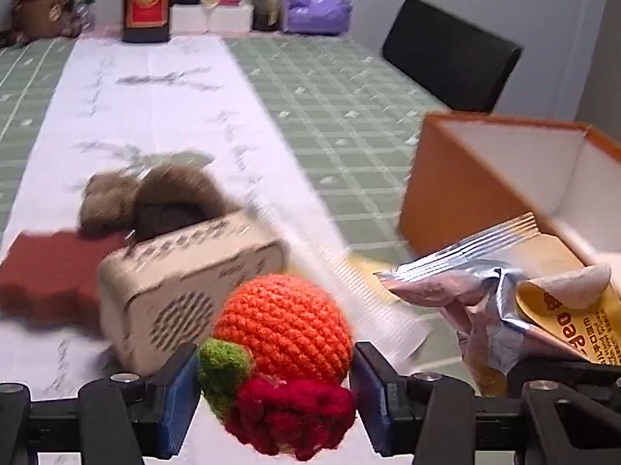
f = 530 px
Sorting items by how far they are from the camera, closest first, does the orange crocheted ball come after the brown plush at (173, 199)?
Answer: no
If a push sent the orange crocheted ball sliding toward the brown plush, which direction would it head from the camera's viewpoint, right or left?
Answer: left
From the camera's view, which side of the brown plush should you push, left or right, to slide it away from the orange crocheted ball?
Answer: right
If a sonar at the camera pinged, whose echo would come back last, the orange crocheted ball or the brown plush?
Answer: the brown plush
